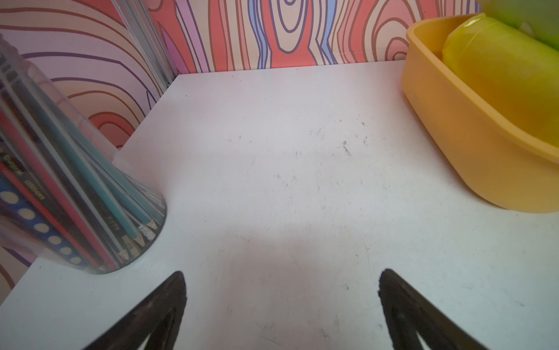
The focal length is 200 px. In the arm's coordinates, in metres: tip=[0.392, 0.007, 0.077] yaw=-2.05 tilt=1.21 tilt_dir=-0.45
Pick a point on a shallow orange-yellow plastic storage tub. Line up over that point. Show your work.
Shallow orange-yellow plastic storage tub: at (505, 163)
Where the gripper would land: (286, 309)
Gap right in the picture ≈ 0.163 m
Gap up in the picture ≈ 0.071 m
Picture right, in the arm's axes = (cos(yaw), sin(yaw)) = (cos(-2.05), sin(-2.05)) = (-0.461, -0.887)
Picture up, in the arm's axes = (-sin(yaw), cos(yaw)) = (0.887, -0.461)
Move = gap right · picture right + gap up · picture up = 0.163 · (-0.461, -0.887) + 0.071 · (0.887, -0.461) = (-0.012, -0.177) m
Goal = tip + move = (0.392, 0.007) + (-0.012, -0.177) = (0.380, -0.170) m
Distance to move = √((-0.012)² + (-0.177)²) = 0.177 m
Lined up to begin with (within 0.02 m)? 0.177 ≥ 0.02, so no
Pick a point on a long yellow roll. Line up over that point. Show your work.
Long yellow roll: at (505, 64)
Where the gripper would land: (286, 309)
Gap right in the picture ≈ 0.182 m
Gap up in the picture ≈ 0.135 m
Picture right, in the arm's axes = (cos(yaw), sin(yaw)) = (cos(-2.05), sin(-2.05)) = (-0.461, -0.887)
Picture up, in the arm's axes = (-sin(yaw), cos(yaw)) = (0.887, -0.461)
Move = gap right · picture right + gap up · picture up = 0.182 · (-0.461, -0.887) + 0.135 · (0.887, -0.461) = (0.036, -0.224) m
Goal = tip + move = (0.392, 0.007) + (0.036, -0.224) = (0.428, -0.217) m
Distance to move = √(0.036² + (-0.224)²) = 0.227 m
Lined up to begin with (within 0.02 m)? 0.227 ≥ 0.02, so no
